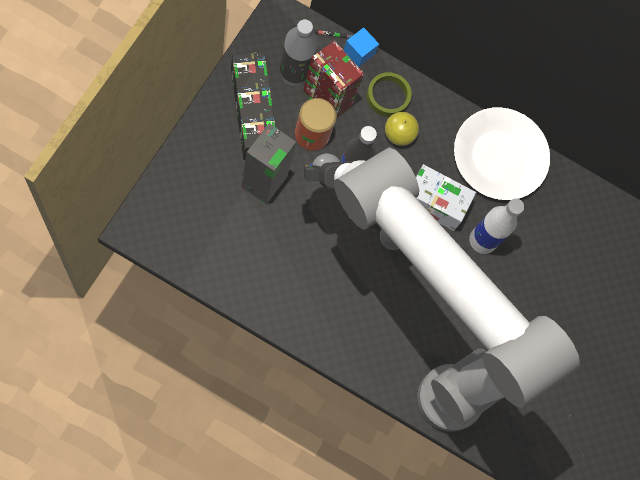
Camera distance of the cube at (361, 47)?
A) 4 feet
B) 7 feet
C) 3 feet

B)

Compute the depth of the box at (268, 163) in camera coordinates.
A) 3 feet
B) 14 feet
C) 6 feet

C)

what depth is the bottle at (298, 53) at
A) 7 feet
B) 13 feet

A)

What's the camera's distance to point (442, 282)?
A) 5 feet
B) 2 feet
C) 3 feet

A)

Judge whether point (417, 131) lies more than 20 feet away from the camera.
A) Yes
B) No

B)

